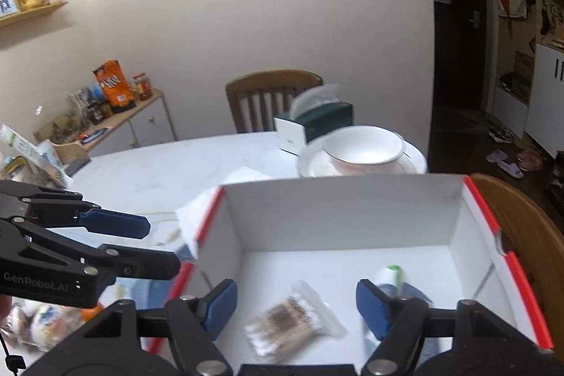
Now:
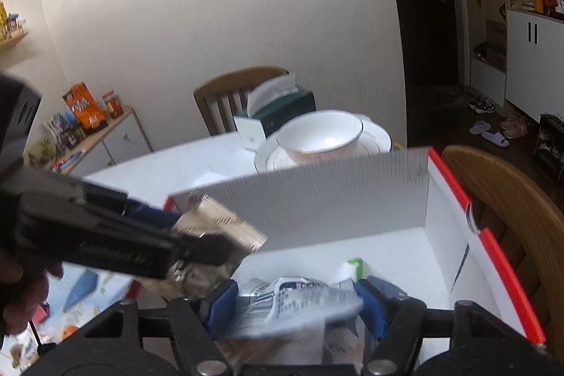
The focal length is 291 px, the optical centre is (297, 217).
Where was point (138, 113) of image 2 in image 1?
[167, 98]
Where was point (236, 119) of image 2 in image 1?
[278, 121]
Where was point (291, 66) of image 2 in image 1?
[323, 73]
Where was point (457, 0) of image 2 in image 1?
[489, 27]
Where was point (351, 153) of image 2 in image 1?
[390, 169]
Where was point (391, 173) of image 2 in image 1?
[430, 193]
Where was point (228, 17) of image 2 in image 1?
[269, 16]
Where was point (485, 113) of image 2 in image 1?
[503, 143]
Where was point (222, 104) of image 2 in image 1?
[252, 102]
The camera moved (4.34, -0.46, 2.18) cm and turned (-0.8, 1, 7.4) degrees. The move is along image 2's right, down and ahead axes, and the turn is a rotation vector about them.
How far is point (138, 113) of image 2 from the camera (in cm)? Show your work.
Same point in image 1: (167, 98)
Lens distortion: too large to triangulate
Depth ≈ 122.5 cm
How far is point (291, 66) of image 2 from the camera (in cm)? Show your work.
Same point in image 1: (323, 73)
Lens distortion: too large to triangulate
Depth ≈ 111.5 cm
